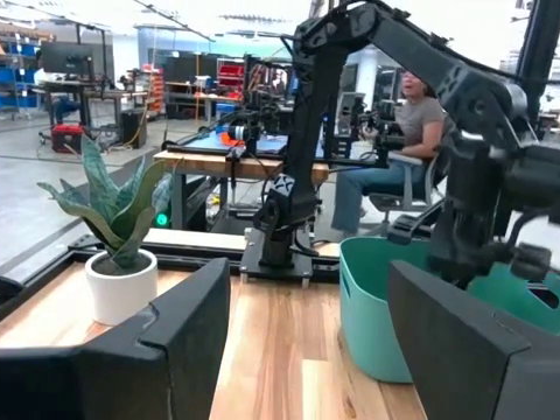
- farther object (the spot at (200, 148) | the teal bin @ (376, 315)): the spot at (200, 148)
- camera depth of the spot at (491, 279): 549 mm
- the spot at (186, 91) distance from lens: 5201 mm
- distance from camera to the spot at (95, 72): 5094 mm
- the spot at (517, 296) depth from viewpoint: 522 mm
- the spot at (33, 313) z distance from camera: 534 mm
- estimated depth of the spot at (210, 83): 5146 mm
